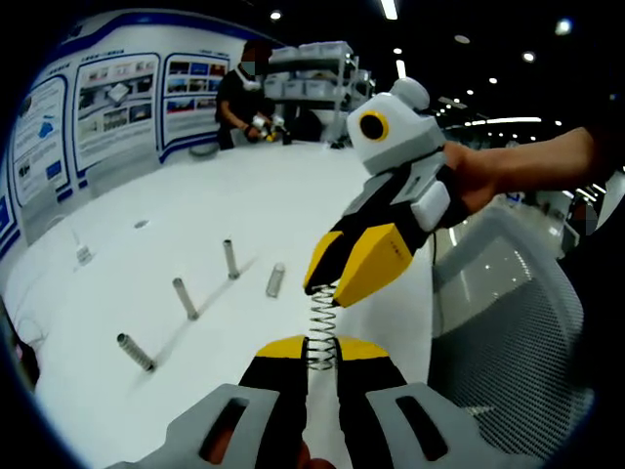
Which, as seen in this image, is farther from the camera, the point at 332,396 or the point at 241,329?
the point at 241,329

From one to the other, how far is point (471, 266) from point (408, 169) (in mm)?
213

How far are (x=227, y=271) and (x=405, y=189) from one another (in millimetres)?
252

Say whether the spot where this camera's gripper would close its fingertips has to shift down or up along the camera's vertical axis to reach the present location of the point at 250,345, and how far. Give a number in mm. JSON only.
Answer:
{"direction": "down", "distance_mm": 51}

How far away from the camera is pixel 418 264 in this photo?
32.7 centimetres

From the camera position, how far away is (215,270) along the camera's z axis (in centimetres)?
27.5

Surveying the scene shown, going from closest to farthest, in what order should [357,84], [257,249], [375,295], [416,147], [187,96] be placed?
1. [416,147]
2. [375,295]
3. [257,249]
4. [187,96]
5. [357,84]

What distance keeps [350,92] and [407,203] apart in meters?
2.949

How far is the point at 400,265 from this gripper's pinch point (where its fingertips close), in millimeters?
62

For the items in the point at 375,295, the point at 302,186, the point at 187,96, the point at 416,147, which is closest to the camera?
the point at 416,147

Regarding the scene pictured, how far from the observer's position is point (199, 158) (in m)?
0.938

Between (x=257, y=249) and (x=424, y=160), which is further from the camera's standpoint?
(x=257, y=249)

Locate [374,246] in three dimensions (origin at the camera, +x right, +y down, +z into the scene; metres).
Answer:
(0.029, 0.003, 0.100)

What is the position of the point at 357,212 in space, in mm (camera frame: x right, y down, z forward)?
(30, -20, 147)

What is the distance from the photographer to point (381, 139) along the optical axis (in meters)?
0.148

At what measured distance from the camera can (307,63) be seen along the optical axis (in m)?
1.810

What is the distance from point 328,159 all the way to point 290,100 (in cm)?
171.3

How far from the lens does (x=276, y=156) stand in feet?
3.217

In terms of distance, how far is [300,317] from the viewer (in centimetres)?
22.7

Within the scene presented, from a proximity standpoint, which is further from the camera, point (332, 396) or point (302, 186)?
point (302, 186)

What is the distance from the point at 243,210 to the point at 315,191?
0.724 feet

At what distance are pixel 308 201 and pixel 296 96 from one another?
234.9cm

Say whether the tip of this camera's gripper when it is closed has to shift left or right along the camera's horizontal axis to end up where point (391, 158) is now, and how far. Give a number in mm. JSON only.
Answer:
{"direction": "right", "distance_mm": 59}

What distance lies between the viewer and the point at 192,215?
404 mm

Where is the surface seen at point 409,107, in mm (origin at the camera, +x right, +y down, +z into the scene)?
(74, -105, 128)

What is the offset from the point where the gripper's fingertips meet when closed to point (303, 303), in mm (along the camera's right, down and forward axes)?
(-20, 19, 128)

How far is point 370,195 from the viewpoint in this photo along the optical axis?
0.516 ft
